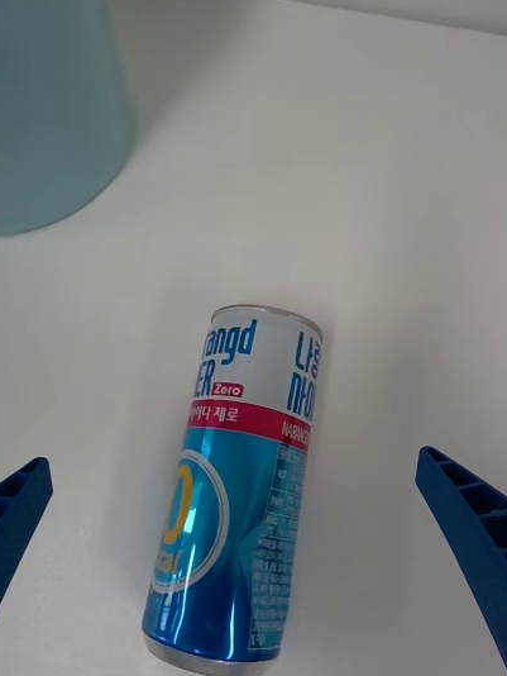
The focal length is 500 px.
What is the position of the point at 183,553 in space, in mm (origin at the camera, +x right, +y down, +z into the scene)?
(-25, 78, 181)

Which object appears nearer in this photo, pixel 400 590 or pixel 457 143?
pixel 400 590

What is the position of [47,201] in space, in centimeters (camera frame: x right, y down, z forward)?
(-11.3, -7.5, 26.6)

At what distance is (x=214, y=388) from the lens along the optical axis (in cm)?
20.3

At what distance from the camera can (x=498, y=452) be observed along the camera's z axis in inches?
9.57

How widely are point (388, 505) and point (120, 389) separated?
0.460 feet

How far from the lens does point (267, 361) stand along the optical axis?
0.667ft

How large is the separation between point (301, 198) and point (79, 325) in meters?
0.146

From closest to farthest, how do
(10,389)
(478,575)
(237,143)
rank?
1. (478,575)
2. (10,389)
3. (237,143)

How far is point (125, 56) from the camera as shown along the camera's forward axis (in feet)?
1.081

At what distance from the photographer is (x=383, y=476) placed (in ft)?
0.781

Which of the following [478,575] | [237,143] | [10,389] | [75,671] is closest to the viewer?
[478,575]

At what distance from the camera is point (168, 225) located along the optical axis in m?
0.283

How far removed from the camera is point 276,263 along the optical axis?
0.276 m

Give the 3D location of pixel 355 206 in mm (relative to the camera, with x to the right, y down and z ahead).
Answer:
(59, -76, 290)

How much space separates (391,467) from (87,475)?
14.4 centimetres

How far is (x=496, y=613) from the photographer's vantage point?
9.8 cm

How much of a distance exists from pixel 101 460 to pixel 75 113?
0.559 feet

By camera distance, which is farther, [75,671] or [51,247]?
[51,247]

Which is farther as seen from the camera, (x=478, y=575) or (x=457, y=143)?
(x=457, y=143)

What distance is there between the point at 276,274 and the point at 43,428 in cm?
14.4

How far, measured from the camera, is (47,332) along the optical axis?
25.9 centimetres

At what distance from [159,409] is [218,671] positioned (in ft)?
0.381
